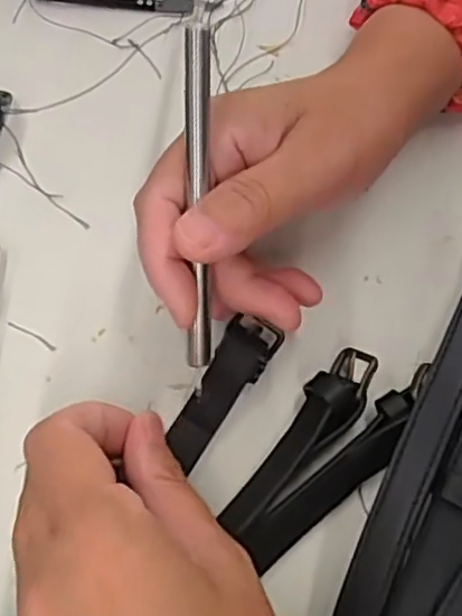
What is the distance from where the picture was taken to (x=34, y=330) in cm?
29.0

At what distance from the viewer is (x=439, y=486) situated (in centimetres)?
25.0

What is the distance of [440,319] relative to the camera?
0.298 meters

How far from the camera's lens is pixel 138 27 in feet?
1.090

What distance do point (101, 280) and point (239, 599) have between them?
14.0 centimetres

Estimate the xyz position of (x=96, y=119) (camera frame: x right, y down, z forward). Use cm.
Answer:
(-6.6, -9.3, 31.8)

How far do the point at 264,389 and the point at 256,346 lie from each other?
2.1 centimetres

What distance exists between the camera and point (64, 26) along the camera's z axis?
1.081 feet

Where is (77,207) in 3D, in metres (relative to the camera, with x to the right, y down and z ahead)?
(-0.071, -0.047, 0.305)

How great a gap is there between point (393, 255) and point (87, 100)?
0.165 meters

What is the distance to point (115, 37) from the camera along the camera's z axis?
1.085 feet

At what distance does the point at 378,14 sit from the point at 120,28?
134 millimetres

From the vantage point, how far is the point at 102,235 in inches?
11.91

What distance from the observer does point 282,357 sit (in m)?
0.289

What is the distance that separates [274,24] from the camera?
336 mm

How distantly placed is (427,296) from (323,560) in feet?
0.375

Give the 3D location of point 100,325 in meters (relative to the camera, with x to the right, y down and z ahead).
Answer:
(-0.056, 0.006, 0.291)

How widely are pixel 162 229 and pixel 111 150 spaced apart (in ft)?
0.329
